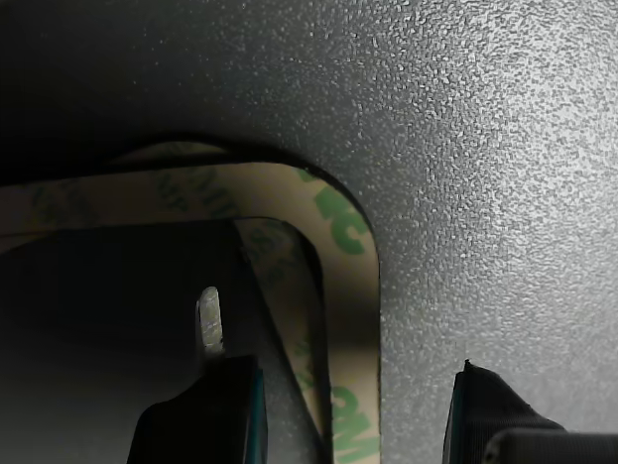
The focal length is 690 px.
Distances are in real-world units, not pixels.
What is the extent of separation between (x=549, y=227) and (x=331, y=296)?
50 millimetres

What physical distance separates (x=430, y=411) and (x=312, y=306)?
4.4cm

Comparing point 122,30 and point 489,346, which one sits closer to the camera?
point 122,30

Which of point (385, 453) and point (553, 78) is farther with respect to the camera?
point (385, 453)

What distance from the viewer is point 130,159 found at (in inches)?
5.02

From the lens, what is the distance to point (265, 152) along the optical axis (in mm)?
132

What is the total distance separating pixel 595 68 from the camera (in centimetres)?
12.5

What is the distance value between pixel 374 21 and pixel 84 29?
0.182ft

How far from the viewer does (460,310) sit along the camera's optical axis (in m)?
0.147

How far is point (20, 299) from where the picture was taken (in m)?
0.143

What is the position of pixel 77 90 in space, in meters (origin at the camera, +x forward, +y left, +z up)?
(0.125, 0.046, 0.028)

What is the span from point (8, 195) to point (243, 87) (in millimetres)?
51

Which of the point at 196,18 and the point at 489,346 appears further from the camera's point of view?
the point at 489,346

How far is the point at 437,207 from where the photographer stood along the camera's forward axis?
0.137 metres

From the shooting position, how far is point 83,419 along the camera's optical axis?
157 mm

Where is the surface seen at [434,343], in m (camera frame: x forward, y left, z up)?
(0.151, -0.028, -0.025)

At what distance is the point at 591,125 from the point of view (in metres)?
0.130

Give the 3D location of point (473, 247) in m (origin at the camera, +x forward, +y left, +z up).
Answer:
(0.141, -0.035, -0.003)

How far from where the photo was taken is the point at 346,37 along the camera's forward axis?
0.403 ft

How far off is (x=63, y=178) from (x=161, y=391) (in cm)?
5.8
